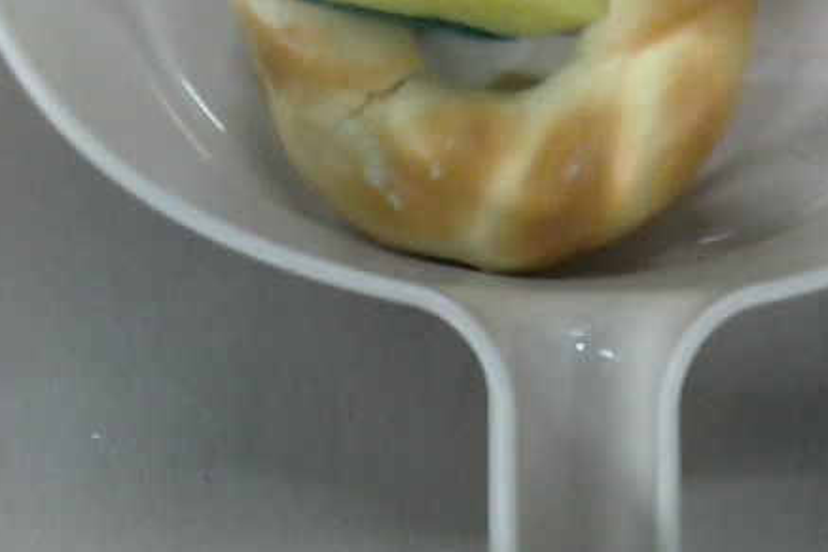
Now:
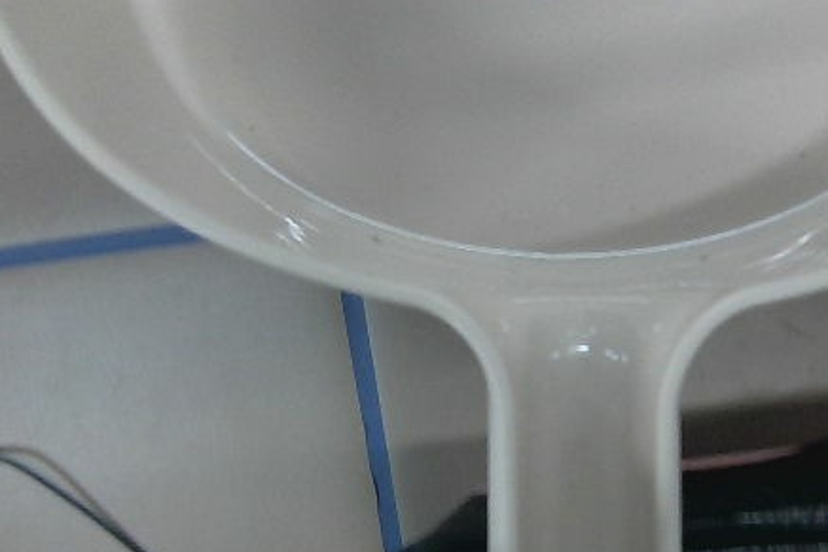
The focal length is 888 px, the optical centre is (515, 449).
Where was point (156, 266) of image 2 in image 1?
out of view
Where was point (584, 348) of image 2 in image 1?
moved
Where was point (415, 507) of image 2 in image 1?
out of view
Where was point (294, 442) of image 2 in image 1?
out of view
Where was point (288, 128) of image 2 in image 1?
out of view
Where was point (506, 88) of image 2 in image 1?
out of view
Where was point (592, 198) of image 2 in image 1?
out of view
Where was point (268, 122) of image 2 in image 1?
out of view
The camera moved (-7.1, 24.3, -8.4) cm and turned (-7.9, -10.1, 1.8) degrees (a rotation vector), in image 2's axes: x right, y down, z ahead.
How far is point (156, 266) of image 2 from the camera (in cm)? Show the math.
In image 1: out of view, so can't triangulate
Depth ~ 41.7 cm
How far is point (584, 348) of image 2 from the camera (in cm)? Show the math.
In image 1: it moved, so can't triangulate
Depth ~ 14.3 cm
